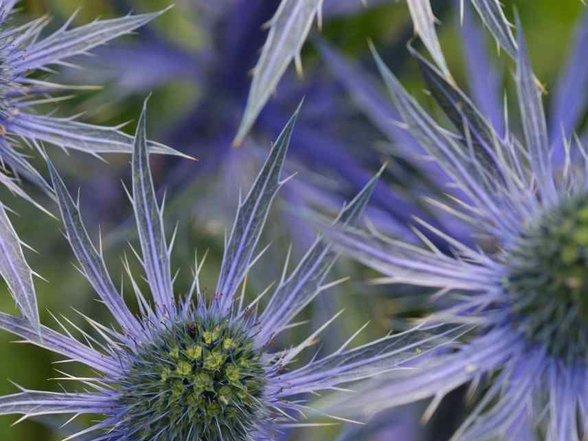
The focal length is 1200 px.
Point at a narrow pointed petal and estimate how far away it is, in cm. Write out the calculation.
Pixel: (150, 223)
Edges: (143, 106), (164, 312)
Apparent size = sqrt((164 - 143)^2 + (312 - 106)^2) = 207 px
Physical size ≈ 2.7 cm
Distance from the camera = focal length * physical size / apparent size = 1200 * 2.7 / 207 = 15.7 cm
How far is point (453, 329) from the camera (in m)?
0.158
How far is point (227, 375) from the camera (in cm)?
15.8
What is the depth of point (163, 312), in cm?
16.0
